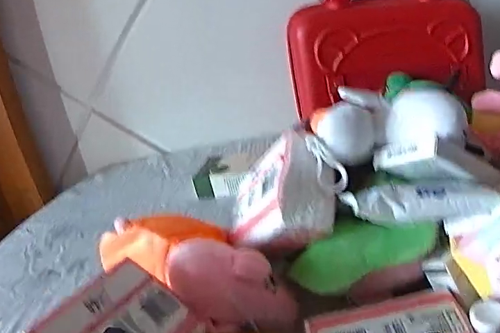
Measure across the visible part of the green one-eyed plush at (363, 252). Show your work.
Real size ≈ 4.9 cm
Edge pixels: (348, 216), (372, 273)
Size in pixels = sqrt((372 - 348)^2 + (273 - 216)^2) = 62 px
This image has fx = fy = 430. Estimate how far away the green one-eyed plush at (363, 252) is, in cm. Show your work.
Distance = focal length * real size / size in pixels = 430 * 4.9 / 62 = 34.0 cm
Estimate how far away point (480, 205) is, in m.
0.270
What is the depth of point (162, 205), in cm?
63.6
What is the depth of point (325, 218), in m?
0.335
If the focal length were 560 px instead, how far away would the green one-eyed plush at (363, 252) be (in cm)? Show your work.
Distance = focal length * real size / size in pixels = 560 * 4.9 / 62 = 44.3 cm
